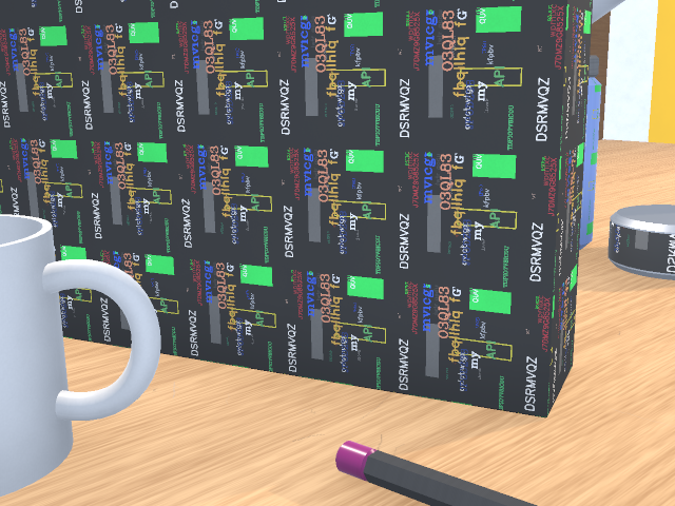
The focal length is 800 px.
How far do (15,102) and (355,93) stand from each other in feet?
0.60

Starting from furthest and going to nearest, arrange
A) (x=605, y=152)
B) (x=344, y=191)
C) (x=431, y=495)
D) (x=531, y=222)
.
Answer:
(x=605, y=152) → (x=344, y=191) → (x=531, y=222) → (x=431, y=495)

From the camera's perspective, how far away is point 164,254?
1.231 ft

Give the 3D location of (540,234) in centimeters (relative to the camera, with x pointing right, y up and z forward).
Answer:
(7.5, 0.7, 29.8)

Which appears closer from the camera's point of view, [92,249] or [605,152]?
[92,249]

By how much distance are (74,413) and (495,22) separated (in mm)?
203

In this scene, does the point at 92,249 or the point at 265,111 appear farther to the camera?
the point at 92,249

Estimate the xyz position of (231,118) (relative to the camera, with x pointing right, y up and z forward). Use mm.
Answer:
(-45, 57, 344)

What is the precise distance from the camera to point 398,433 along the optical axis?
30.2cm

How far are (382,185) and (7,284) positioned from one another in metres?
0.14

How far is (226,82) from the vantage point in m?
0.34

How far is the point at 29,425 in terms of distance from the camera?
26.6 centimetres

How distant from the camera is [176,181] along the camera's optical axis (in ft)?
1.19

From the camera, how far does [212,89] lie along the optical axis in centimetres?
34.5

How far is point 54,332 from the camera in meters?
0.28

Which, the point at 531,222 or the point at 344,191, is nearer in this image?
the point at 531,222

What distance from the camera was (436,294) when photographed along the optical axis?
0.32 meters

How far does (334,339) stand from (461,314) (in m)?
0.06

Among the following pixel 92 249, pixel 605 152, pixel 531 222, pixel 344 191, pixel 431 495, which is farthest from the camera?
pixel 605 152

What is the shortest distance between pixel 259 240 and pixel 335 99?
0.235ft

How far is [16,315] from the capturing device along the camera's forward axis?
25.8 centimetres

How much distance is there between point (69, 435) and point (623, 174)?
32.43 inches

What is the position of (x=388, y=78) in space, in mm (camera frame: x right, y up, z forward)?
(20, 67, 310)
